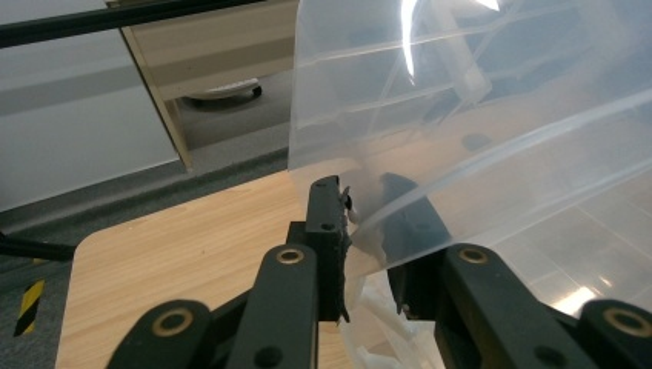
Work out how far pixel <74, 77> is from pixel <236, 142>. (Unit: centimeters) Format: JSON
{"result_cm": 65.4}

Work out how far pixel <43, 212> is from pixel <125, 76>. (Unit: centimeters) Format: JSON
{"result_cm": 64.2}

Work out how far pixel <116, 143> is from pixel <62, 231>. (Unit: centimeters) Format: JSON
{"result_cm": 37.6}

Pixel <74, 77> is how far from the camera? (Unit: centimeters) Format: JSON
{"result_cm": 108.1}

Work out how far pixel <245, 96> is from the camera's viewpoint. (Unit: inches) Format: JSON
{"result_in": 75.5}

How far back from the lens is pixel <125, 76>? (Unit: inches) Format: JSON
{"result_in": 45.0}

